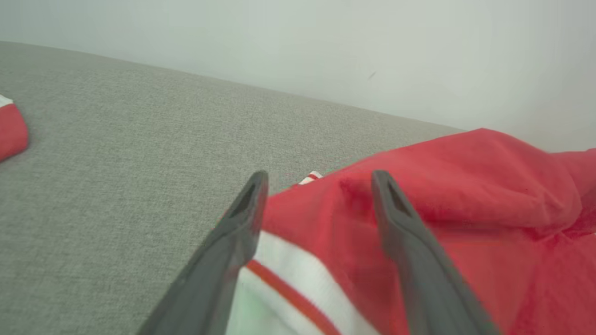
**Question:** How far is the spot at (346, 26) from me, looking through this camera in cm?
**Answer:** approx. 46 cm

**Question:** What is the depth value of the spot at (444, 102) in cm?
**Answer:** approx. 55 cm

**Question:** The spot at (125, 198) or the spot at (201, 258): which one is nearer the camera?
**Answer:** the spot at (201, 258)

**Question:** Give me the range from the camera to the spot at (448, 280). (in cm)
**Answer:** approx. 6 cm

